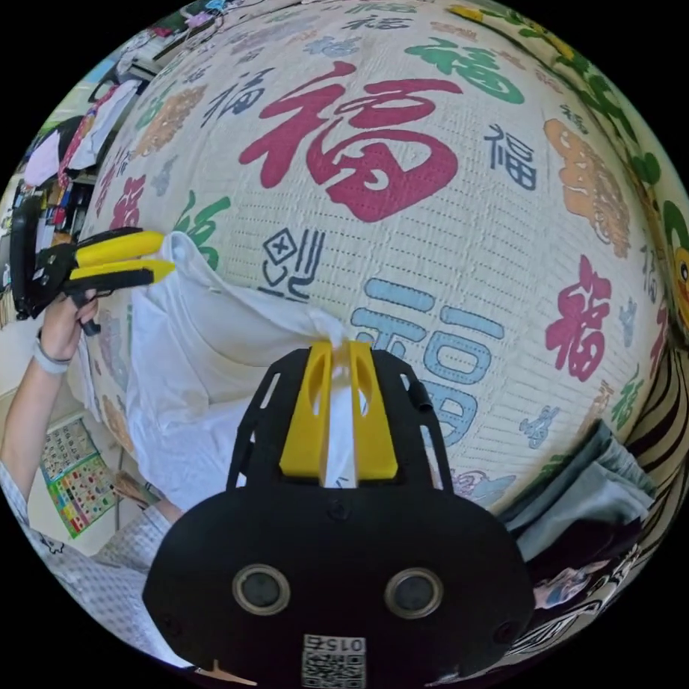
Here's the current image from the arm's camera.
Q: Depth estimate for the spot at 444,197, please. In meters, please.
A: 0.118 meters.
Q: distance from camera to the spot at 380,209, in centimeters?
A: 12.8 centimeters.
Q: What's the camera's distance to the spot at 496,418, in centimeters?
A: 14.3 centimeters.
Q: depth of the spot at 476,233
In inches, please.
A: 4.7 inches.
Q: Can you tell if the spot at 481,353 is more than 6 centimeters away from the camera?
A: Yes.
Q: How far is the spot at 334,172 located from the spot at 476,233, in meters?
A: 0.111 meters.
